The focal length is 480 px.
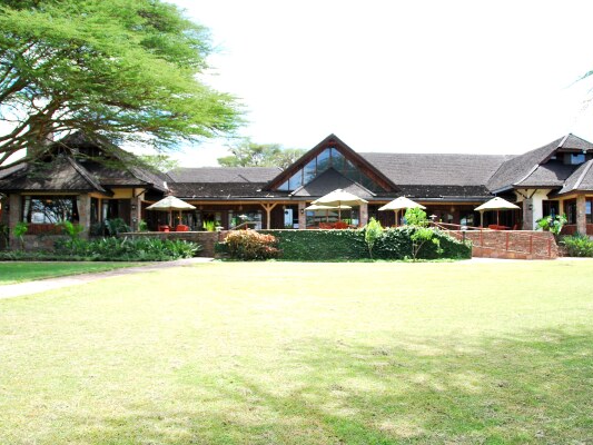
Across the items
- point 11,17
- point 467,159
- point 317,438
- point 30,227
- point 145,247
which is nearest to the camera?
point 317,438

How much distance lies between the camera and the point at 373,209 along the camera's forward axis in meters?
30.1

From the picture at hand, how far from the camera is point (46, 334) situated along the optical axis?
5537 mm

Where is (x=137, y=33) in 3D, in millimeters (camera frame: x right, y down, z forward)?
(-5152, -6123, 16006)

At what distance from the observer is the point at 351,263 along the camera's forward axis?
1772cm

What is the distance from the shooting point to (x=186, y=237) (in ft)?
71.5

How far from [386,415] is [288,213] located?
2810 cm

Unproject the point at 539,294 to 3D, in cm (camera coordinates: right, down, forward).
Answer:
(429, 127, 838)

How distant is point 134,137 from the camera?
19.1 meters

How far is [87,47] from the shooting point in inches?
590

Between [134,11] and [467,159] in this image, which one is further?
[467,159]

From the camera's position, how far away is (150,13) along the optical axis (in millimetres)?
18246

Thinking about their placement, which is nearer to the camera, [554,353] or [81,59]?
[554,353]

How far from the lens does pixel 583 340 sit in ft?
15.6

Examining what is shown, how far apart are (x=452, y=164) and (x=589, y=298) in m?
27.3

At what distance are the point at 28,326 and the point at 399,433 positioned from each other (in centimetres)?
500

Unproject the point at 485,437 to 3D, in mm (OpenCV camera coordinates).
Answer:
(1061, 1208, 2671)

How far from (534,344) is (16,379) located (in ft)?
15.1

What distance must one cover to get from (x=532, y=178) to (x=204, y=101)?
1891 cm

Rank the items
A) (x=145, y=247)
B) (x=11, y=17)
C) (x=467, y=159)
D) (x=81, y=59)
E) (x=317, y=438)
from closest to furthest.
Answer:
(x=317, y=438), (x=11, y=17), (x=81, y=59), (x=145, y=247), (x=467, y=159)

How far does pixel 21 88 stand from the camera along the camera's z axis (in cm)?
1637

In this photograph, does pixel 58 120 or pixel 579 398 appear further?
pixel 58 120

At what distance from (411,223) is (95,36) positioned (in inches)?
500
